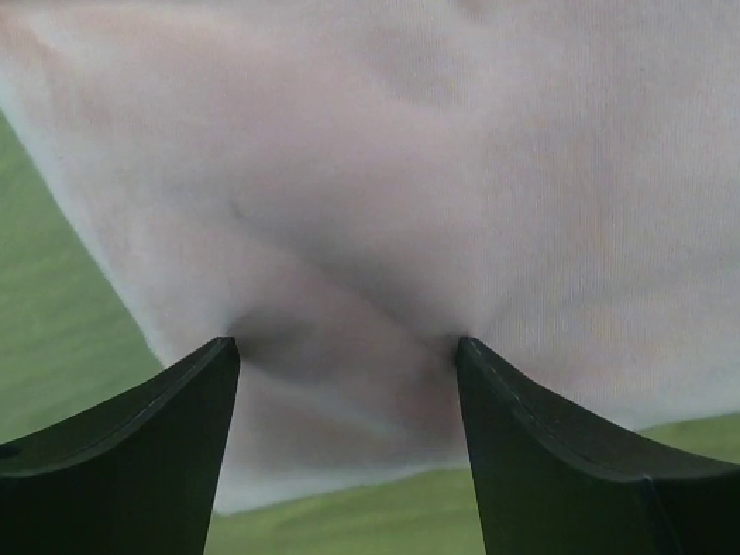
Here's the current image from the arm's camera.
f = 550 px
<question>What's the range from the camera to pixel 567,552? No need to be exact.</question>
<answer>3 inches.</answer>
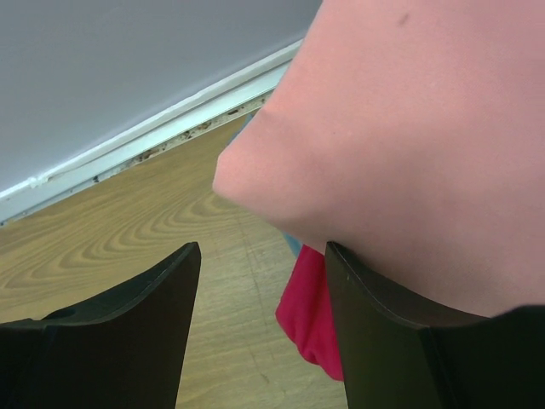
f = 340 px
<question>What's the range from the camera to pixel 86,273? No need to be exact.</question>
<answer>13 inches.</answer>
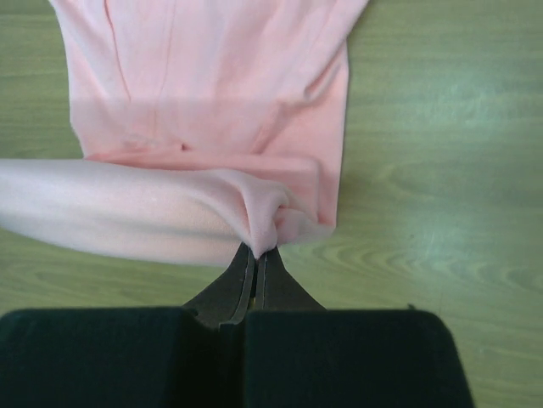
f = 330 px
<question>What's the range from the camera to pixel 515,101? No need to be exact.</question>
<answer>9 inches.</answer>
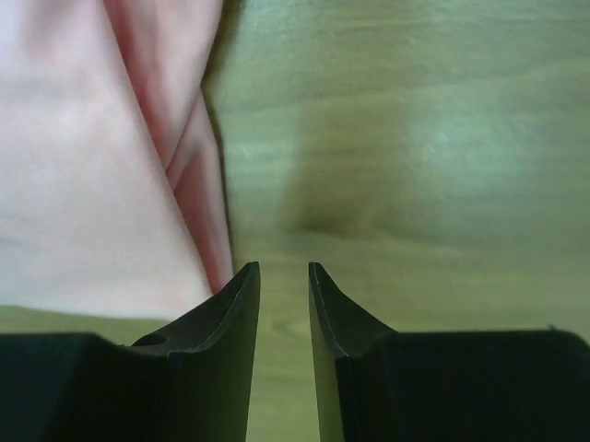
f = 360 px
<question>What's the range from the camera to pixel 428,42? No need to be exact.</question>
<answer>5 inches.</answer>
